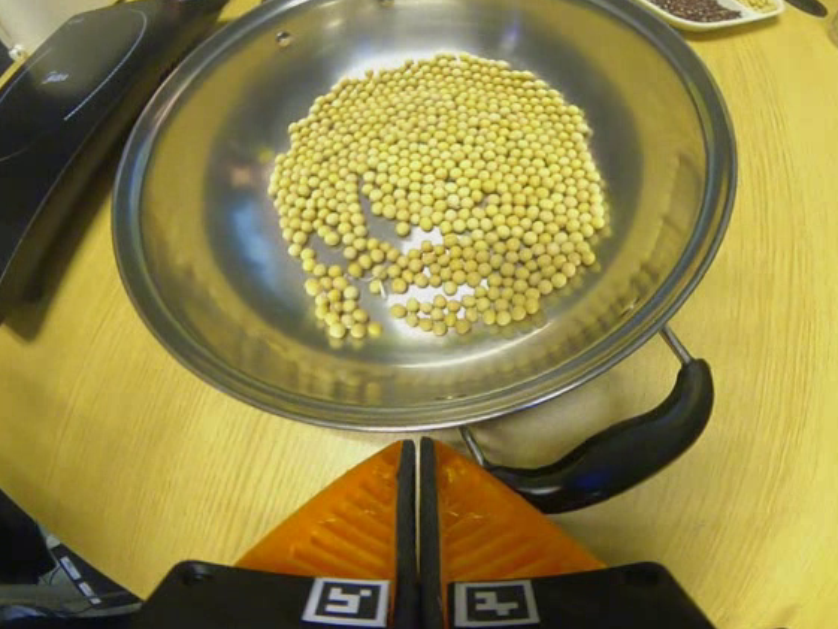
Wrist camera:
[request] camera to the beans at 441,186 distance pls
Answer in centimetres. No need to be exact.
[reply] around 23 centimetres
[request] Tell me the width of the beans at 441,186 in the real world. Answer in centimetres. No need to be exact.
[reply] around 16 centimetres
